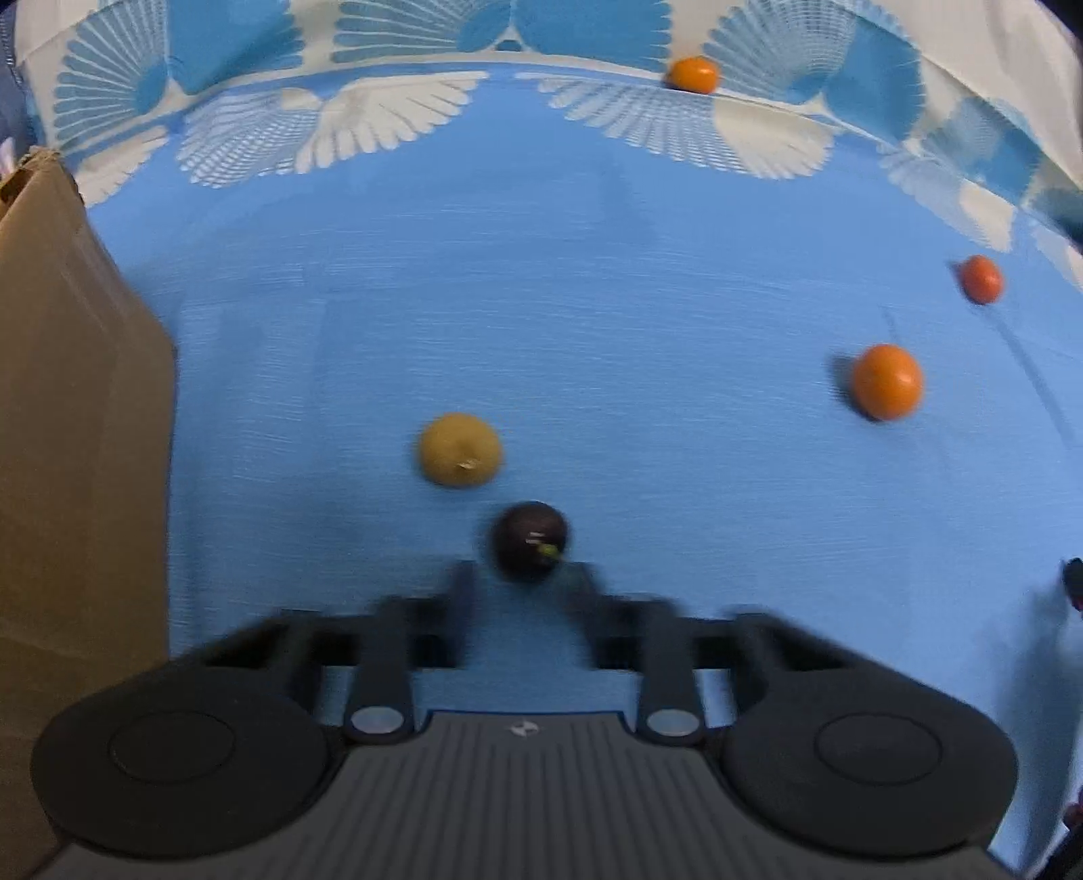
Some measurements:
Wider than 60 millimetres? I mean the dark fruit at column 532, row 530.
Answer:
no
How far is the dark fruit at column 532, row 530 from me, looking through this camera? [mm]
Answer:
157 millimetres
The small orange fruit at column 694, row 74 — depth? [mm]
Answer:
305 millimetres
